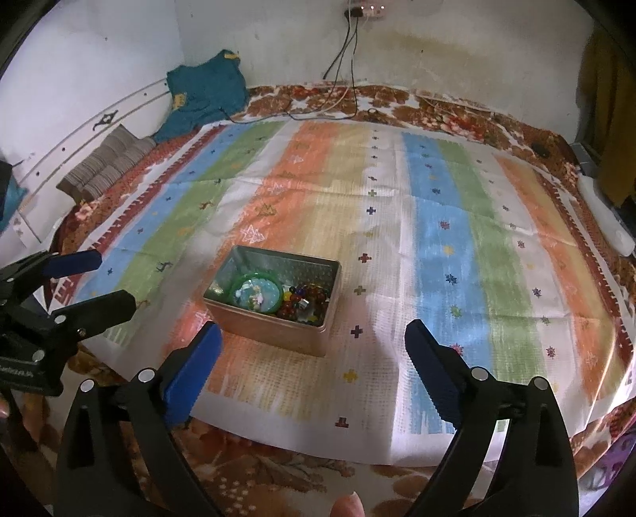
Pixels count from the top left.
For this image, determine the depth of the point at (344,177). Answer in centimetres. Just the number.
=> 49.1
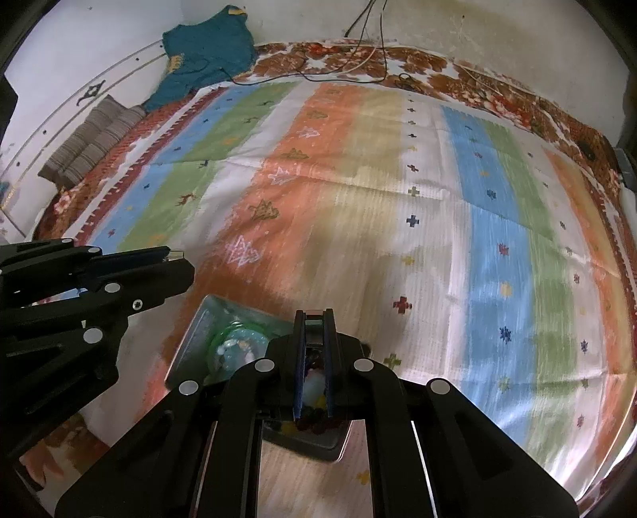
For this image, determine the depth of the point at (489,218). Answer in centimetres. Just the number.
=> 27.8
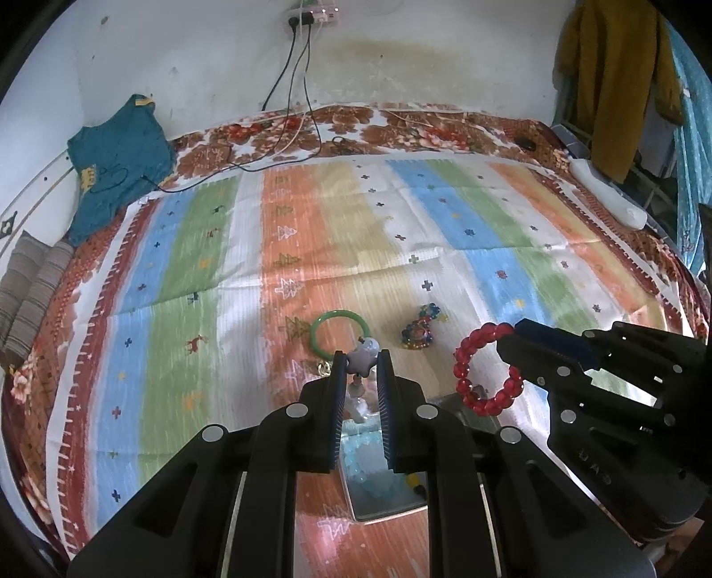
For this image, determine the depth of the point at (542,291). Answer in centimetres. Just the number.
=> 38.6
